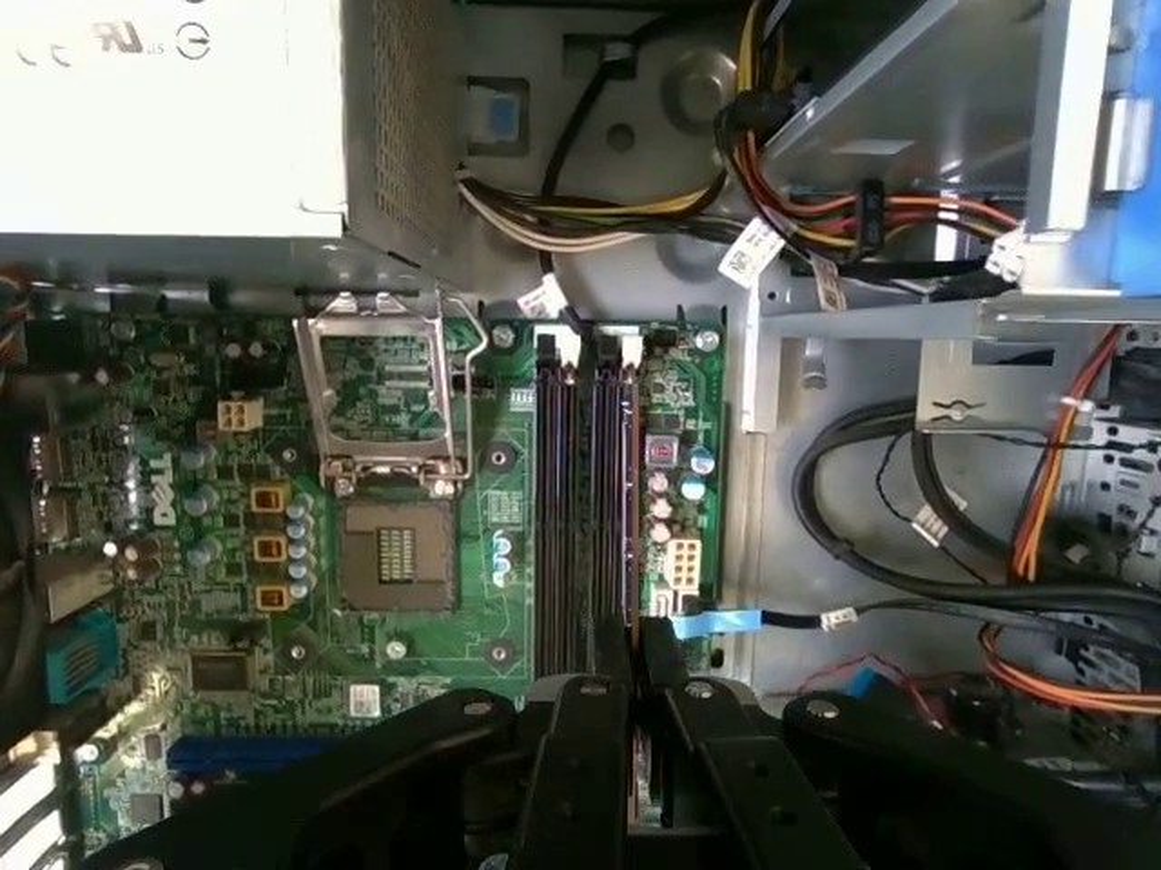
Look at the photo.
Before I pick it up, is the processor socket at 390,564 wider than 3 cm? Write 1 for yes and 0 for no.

1

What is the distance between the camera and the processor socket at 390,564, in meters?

About 0.264 m

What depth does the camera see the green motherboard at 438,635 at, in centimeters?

About 27.0 cm

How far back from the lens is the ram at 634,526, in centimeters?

About 26.4 cm

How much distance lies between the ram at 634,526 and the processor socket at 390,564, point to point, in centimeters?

About 9.1 cm

